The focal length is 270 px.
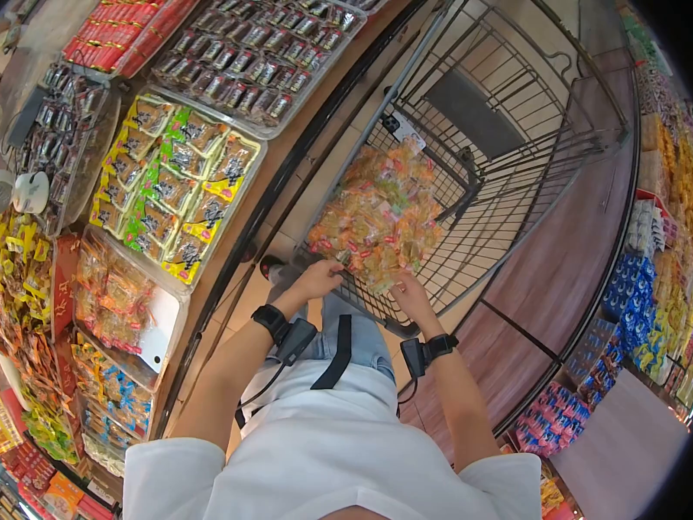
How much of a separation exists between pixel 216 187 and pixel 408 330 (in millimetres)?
526

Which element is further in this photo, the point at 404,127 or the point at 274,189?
the point at 404,127

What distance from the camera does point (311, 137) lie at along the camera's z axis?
506 mm

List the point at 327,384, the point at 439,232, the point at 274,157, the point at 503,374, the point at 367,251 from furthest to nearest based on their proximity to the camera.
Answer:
the point at 503,374 → the point at 439,232 → the point at 367,251 → the point at 274,157 → the point at 327,384

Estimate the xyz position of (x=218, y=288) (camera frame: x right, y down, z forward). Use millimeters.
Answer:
(-283, 64, 543)

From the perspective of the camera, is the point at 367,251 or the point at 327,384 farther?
the point at 367,251

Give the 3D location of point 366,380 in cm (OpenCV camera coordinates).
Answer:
(3.5, 19.0, 38.9)

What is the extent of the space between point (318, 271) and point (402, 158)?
49.4 cm

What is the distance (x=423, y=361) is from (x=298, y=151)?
45.9 centimetres

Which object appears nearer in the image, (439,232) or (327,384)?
(327,384)

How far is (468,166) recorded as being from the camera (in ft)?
2.54

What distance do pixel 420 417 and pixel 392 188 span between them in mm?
1133

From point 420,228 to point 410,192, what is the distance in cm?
11.8

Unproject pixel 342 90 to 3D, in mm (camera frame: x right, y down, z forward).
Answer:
(0, -346, 468)

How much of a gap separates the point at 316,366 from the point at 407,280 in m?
0.24

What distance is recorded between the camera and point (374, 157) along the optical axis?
71.9 centimetres

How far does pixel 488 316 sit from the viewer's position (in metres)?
1.20

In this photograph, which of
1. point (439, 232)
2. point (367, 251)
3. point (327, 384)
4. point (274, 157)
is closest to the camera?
point (327, 384)

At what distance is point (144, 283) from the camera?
43.7cm

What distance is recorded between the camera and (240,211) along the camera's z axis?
502 mm

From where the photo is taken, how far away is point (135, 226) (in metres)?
0.37

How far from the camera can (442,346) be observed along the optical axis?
16.31 inches

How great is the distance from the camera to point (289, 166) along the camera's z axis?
50.8 cm
